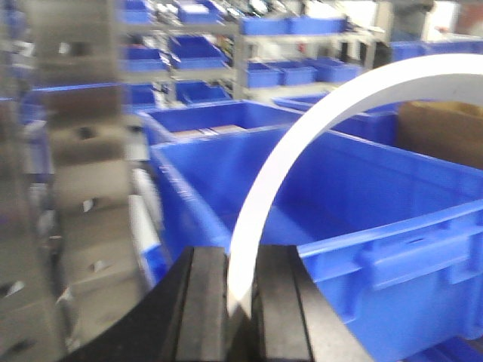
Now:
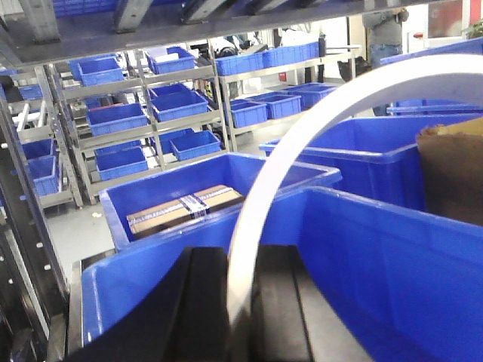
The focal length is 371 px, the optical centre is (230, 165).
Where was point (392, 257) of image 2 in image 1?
[354, 173]
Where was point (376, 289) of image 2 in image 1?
[339, 197]
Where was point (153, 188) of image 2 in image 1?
[179, 117]
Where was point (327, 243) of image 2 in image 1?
[312, 166]
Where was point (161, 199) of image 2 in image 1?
[184, 127]
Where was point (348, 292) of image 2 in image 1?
[320, 201]
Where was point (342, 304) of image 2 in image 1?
[314, 209]
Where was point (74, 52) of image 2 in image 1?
out of view
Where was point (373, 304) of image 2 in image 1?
[336, 207]
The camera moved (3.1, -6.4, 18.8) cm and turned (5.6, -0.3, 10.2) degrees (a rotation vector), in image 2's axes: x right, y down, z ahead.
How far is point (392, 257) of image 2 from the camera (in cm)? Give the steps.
Match in image 1: (354, 173)
Lens distortion: small
Without the rotation = (354, 173) rotated by (-5.6, 0.3, -10.2) degrees = (359, 187)
Parallax in y = 187 - 257 = -70 px
Pixels from centre = 187 - 165 = 22 px
Depth = (focal length · move down - pixels from centre · move ahead) / parallax = (371 · (-6.4) - 22 · 18.8) / (-70) = (-2374.4 - 413.6) / (-70) = -2788 / (-70) = 39.8 cm
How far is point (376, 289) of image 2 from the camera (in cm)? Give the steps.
Match in image 1: (339, 197)
Lens distortion: small
Without the rotation = (339, 197) rotated by (-5.6, 0.3, -10.2) degrees = (350, 213)
Parallax in y = 213 - 289 = -76 px
Pixels from centre = 213 - 165 = 48 px
Depth = (focal length · move down - pixels from centre · move ahead) / parallax = (371 · (-6.4) - 48 · 18.8) / (-76) = (-2374.4 - 902.4) / (-76) = -3276.8 / (-76) = 43.1 cm
